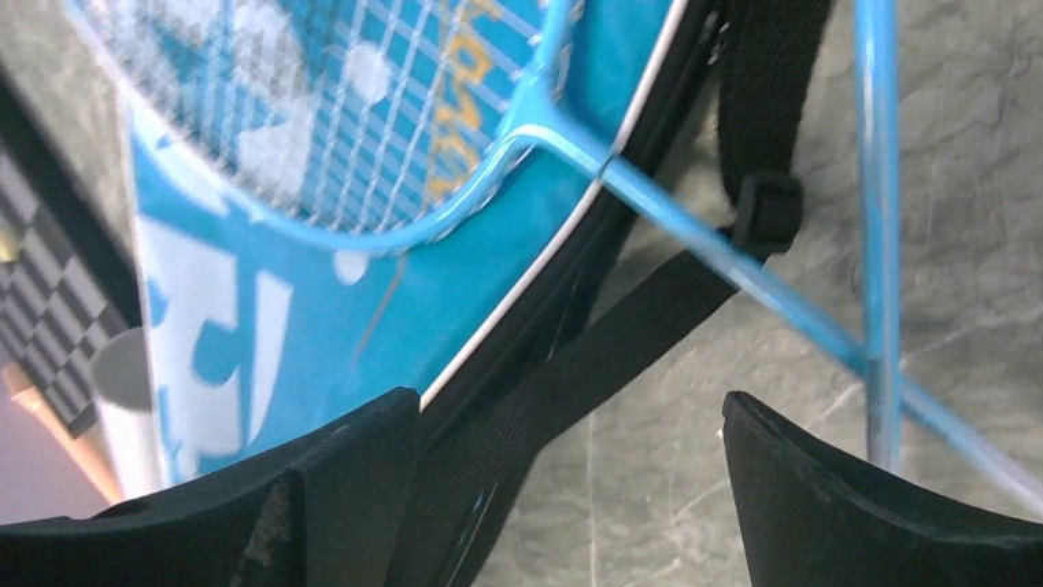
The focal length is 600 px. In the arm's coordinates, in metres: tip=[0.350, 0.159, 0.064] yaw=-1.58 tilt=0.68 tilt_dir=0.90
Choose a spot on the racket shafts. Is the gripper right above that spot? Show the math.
Racket shafts: at (739, 268)
Where the gripper would land: (618, 360)
Offset right in the picture ≈ 0.029 m
Offset up in the picture ≈ 0.031 m
Picture right, in the arm's axes = (cos(yaw), sin(yaw)) = (cos(-1.58), sin(-1.58)) = (-0.009, -1.000)
Picture up, in the arm's axes = (-sin(yaw), cos(yaw)) = (1.000, -0.009)
Move = offset right * picture right + offset up * picture up = 0.029 * (-0.009, -1.000) + 0.031 * (1.000, -0.009) = (0.031, -0.029) m
New position = tip + move = (0.350, 0.159) + (0.031, -0.029) = (0.381, 0.130) m
Distance to move = sqrt(0.031^2 + (-0.029)^2) = 0.042 m
Lined up (within 0.02 m)? 0.042 >= 0.02, so no
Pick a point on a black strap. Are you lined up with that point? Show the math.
Black strap: at (603, 358)
Where the gripper would land: (618, 360)
Offset right in the picture ≈ -0.004 m
Offset up in the picture ≈ 0.000 m
Picture right, in the arm's axes = (cos(yaw), sin(yaw)) = (cos(-1.58), sin(-1.58)) = (-0.009, -1.000)
Picture up, in the arm's axes = (-sin(yaw), cos(yaw)) = (1.000, -0.009)
Move = offset right * picture right + offset up * picture up = -0.004 * (-0.009, -1.000) + 0.000 * (1.000, -0.009) = (0.000, 0.004) m
New position = tip + move = (0.350, 0.159) + (0.000, 0.004) = (0.350, 0.163) m
Distance to move = sqrt(0.000^2 + 0.004^2) = 0.004 m
Lined up (within 0.02 m)? 0.004 < 0.02, so yes
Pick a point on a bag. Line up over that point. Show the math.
Bag: at (232, 302)
Where the gripper would land: (618, 360)
Offset right in the picture ≈ -0.164 m
Offset up in the picture ≈ -0.014 m (as if seen from straight overhead; perspective puts the point's pixel above the landing spot)
Picture right, in the arm's axes = (cos(yaw), sin(yaw)) = (cos(-1.58), sin(-1.58)) = (-0.009, -1.000)
Picture up, in the arm's axes = (-sin(yaw), cos(yaw)) = (1.000, -0.009)
Move = offset right * picture right + offset up * picture up = -0.164 * (-0.009, -1.000) + (-0.014) * (1.000, -0.009) = (-0.013, 0.164) m
New position = tip + move = (0.350, 0.159) + (-0.013, 0.164) = (0.337, 0.323) m
Distance to move = sqrt((-0.013)^2 + 0.164^2) = 0.165 m
Already lined up (within 0.02 m)? 0.165 >= 0.02, so no
